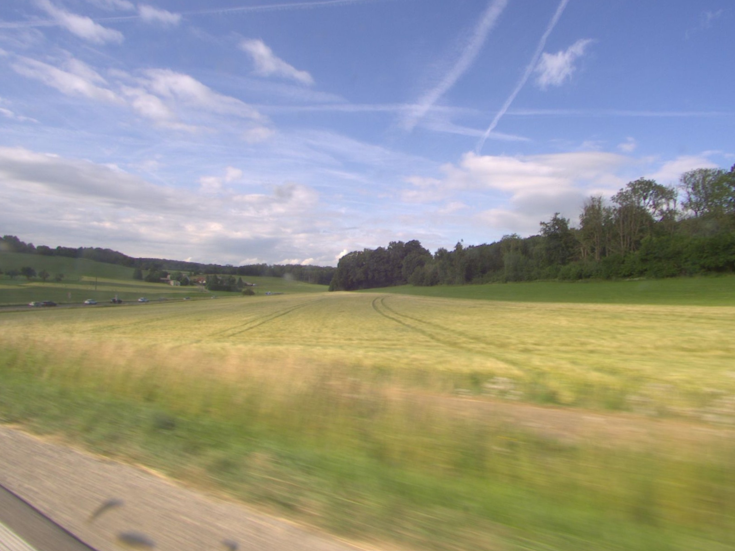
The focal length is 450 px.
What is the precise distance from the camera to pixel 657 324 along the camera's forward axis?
79.3 ft

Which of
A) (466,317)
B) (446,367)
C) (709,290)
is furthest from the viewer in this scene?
(709,290)

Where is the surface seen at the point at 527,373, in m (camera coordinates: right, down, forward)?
(4.65, 2.73, 12.78)

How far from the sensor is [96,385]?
7669 millimetres

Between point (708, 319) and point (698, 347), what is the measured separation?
36.0ft

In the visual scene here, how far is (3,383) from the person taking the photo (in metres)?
6.60

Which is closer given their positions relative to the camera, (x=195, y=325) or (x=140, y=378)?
(x=140, y=378)

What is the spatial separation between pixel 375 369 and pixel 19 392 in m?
9.57

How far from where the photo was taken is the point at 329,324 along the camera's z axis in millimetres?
39108

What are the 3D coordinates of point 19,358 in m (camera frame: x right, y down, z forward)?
(-7.09, 1.63, 9.67)

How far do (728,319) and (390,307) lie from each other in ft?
148

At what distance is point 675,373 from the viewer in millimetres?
10092

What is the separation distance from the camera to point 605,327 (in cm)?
2402

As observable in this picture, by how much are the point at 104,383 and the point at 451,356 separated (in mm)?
9855

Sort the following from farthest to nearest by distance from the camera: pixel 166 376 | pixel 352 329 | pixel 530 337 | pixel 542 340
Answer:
pixel 352 329, pixel 530 337, pixel 542 340, pixel 166 376

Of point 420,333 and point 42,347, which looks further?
point 420,333

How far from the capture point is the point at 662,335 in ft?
63.5

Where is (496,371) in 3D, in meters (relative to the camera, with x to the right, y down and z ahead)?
(3.44, 2.45, 11.82)

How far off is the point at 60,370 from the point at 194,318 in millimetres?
52361

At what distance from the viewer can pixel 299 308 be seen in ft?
244

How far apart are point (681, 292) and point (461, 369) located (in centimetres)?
6668

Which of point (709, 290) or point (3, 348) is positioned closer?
point (3, 348)

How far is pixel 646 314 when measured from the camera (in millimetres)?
31442
